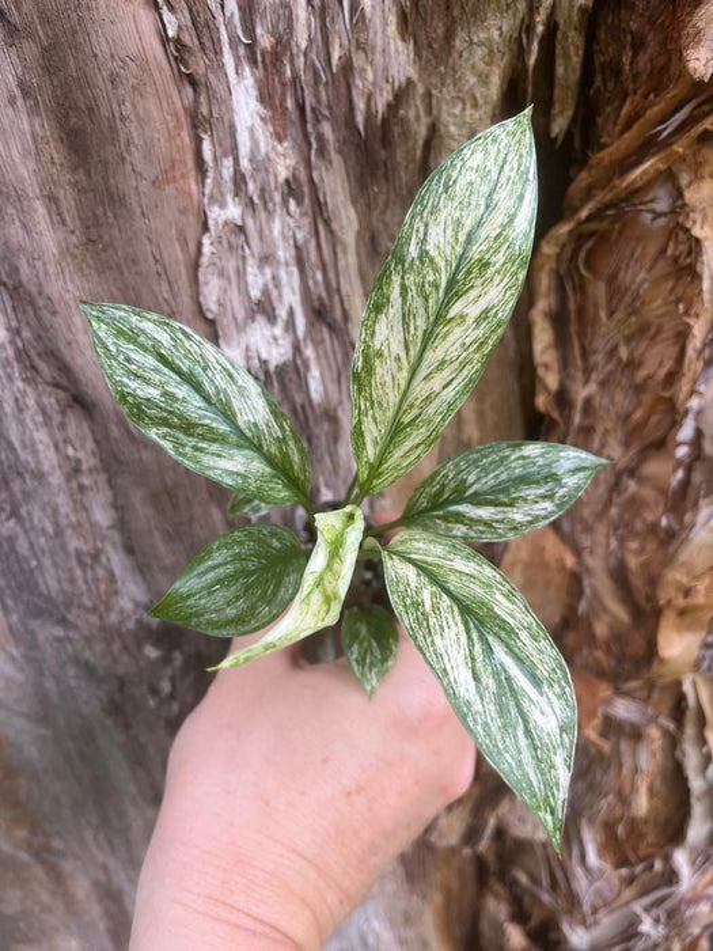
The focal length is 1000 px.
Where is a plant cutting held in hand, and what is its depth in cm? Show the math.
Pixel: (387, 442)
Endpoints: (431, 175), (556, 844)
Size in pixels = √((556 - 431)² + (844 - 175)²) = 681 px
True size ≈ 18.5 cm
Depth = focal length · true size / size in pixels = 1000 · 18.5 / 681 = 27.2 cm
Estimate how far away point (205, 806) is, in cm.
33.8
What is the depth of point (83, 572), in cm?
38.5
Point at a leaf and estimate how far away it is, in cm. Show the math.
Pixel: (442, 299)
Endpoints: (360, 497), (528, 109)
Size in pixels = √((528 - 360)² + (497 - 109)²) = 423 px
True size ≈ 11.1 cm
Depth = focal length · true size / size in pixels = 1000 · 11.1 / 423 = 26.2 cm
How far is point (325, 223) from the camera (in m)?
0.36
